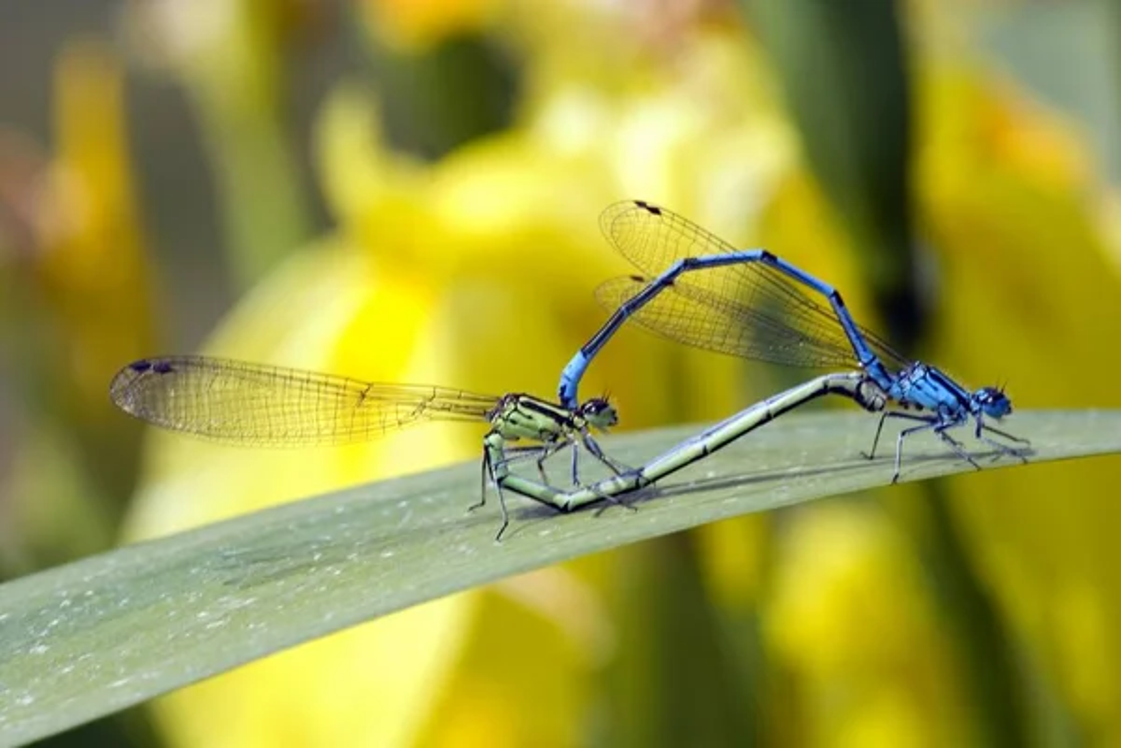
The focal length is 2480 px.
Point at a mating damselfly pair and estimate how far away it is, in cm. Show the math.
Position in the image: (664, 305)
Opposite edges: (126, 410), (993, 388)
Size in pixels = sqrt((993 - 126)^2 + (410 - 388)^2) = 867 px
Actual size ≈ 4.6 cm
Distance = focal length * actual size / size in pixels = 2480 * 4.6 / 867 = 13.2 cm
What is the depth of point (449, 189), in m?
0.159
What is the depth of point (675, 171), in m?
0.165
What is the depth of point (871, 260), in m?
0.137
